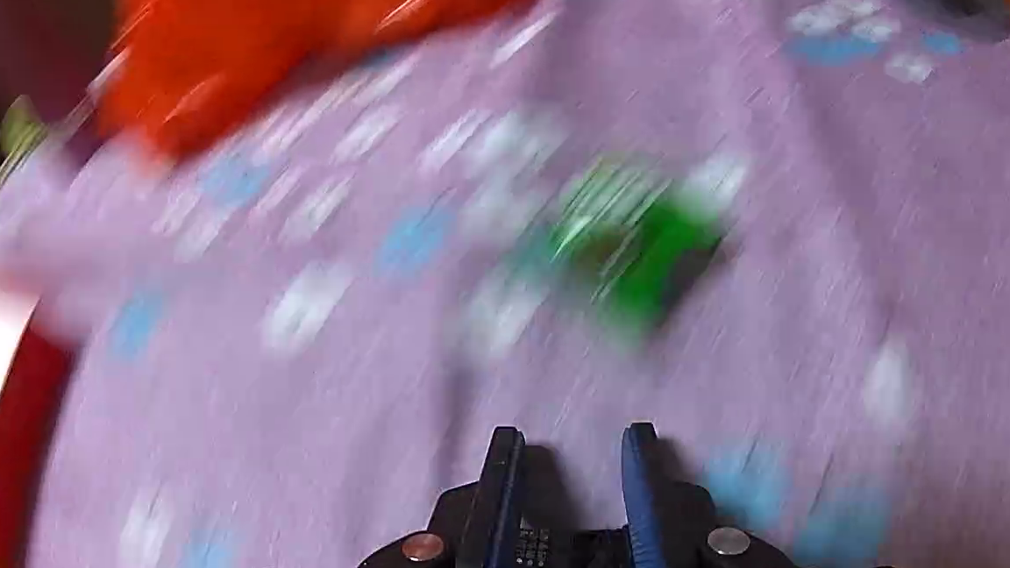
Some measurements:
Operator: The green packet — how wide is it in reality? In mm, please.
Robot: My estimate is 46 mm.
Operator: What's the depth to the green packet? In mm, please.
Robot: Roughly 150 mm.
